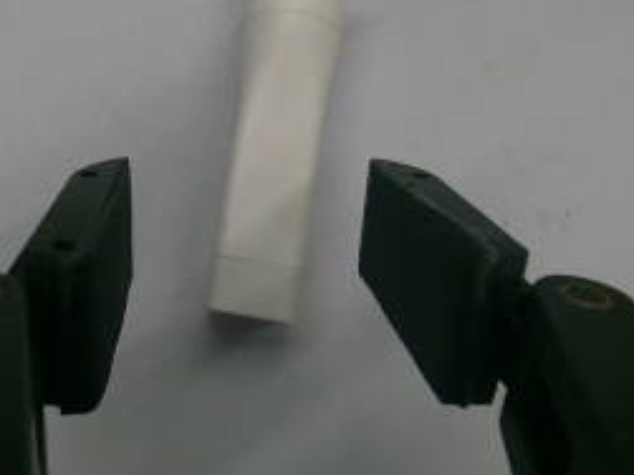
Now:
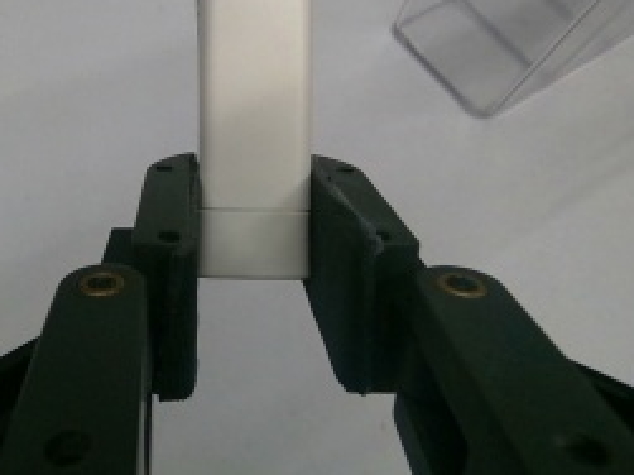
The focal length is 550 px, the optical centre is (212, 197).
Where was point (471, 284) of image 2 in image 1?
on the gripper
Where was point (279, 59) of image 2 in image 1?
moved
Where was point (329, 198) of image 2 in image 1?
on the gripper
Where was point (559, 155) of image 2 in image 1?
out of view
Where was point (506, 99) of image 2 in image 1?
out of view
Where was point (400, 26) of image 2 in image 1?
out of view
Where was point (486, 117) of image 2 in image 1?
out of view
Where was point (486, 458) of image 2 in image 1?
on the gripper
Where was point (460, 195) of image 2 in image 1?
out of view
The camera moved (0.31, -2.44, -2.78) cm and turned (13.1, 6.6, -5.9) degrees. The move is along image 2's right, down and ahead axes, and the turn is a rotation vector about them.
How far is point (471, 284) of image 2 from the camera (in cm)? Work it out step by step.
Same point in image 1: it moves with the camera, so can't triangulate
Depth by eye ≈ 7.3 cm
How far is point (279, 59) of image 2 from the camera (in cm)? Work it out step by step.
Same point in image 1: it moved, so can't triangulate
Depth by eye ≈ 8.4 cm
